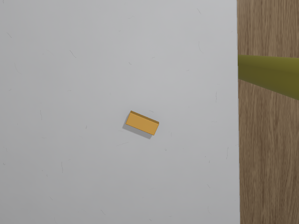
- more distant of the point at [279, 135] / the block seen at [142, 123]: The point at [279, 135]
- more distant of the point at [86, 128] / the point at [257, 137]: The point at [257, 137]
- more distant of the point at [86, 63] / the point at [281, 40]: The point at [281, 40]
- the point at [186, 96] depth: 381 mm
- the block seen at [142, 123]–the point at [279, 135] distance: 1258 mm
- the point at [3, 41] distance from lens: 368 mm
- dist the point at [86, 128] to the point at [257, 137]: 1230 mm
